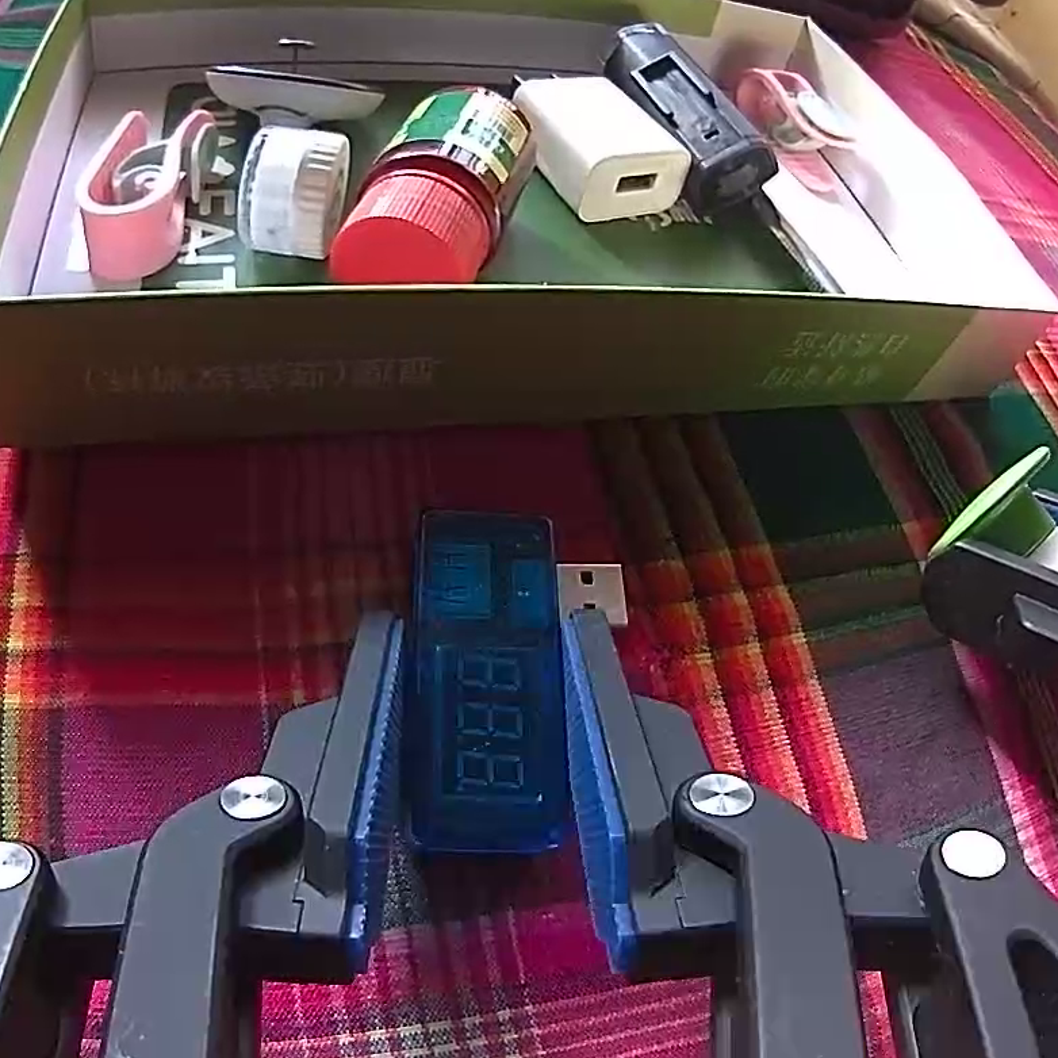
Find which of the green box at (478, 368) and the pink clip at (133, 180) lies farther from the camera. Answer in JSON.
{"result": "pink clip"}
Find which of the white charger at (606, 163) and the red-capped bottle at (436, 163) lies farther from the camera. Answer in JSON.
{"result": "white charger"}
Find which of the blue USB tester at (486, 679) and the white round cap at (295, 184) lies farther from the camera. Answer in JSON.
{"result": "white round cap"}
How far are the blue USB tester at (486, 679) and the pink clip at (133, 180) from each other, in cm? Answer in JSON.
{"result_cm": 12.9}
